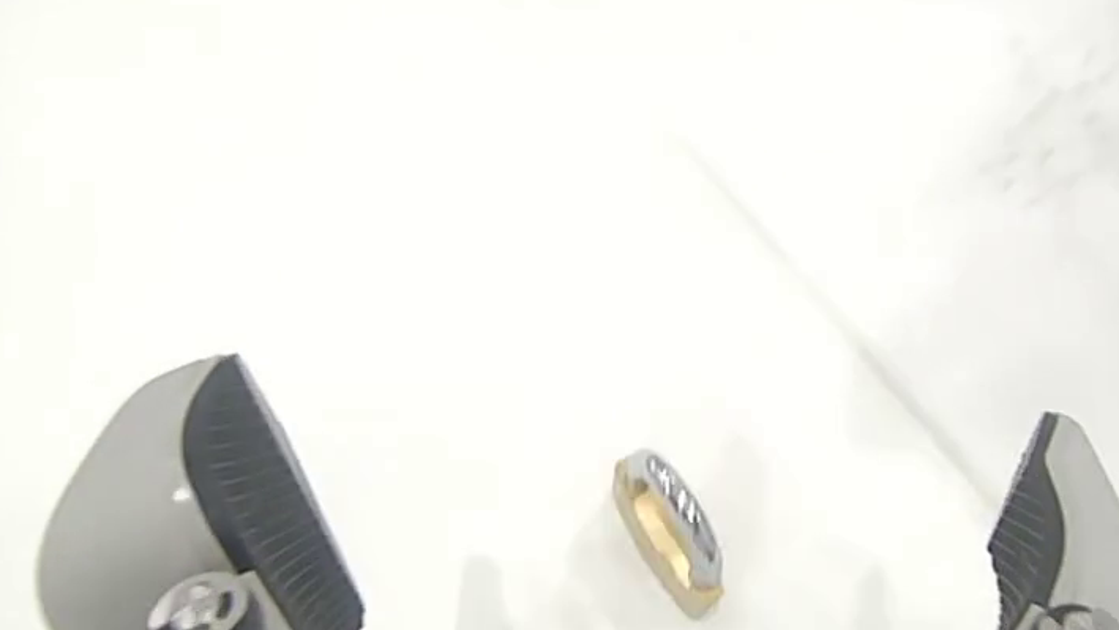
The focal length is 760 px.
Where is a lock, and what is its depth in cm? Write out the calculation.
Position in the image: (669, 529)
Opposite edges: (632, 453), (709, 609)
Apparent span = sqrt((709 - 632)^2 + (609 - 453)^2) = 174 px
Physical span ≈ 5.1 cm
Distance = focal length * physical span / apparent span = 760 * 5.1 / 174 = 22.3 cm
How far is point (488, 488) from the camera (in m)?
0.235
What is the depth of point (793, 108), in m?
0.298
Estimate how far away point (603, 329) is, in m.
0.257
